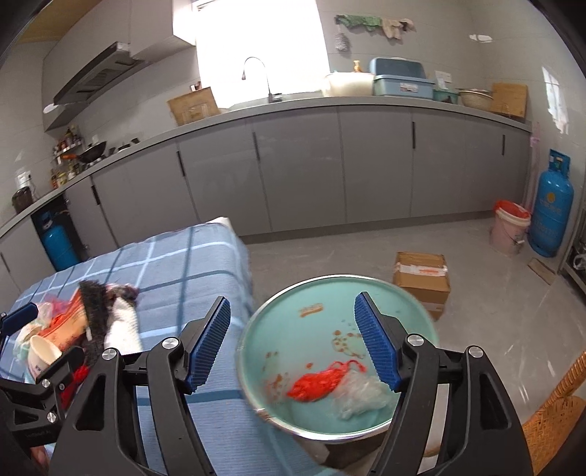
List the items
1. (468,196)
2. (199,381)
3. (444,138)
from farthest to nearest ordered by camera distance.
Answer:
(468,196)
(444,138)
(199,381)

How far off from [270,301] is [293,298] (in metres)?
0.036

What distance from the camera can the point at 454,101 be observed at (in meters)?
0.960

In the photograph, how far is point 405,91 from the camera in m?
1.020

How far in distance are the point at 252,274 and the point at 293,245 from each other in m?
0.310

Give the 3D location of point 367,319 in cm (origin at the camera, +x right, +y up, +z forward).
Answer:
(3.5, -3.6, 9.4)

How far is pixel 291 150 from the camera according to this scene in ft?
3.456

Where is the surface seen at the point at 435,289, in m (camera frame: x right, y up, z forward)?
(0.485, -0.164, 0.629)

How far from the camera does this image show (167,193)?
1.174m

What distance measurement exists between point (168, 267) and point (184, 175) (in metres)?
0.918

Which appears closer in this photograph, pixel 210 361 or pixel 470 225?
pixel 210 361

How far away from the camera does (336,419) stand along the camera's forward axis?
0.210 m

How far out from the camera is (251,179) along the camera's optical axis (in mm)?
1135

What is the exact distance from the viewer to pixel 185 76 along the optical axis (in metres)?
1.247

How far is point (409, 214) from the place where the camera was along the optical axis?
3.973ft

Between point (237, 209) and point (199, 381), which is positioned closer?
point (199, 381)

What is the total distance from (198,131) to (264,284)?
0.845 metres

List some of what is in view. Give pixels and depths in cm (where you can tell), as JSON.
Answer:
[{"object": "range hood", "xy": [99, 73]}, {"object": "tap", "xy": [270, 97], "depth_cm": 127.0}, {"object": "mint-green metal bowl", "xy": [293, 310], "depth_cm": 30.5}, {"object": "gas cylinder", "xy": [551, 205]}]
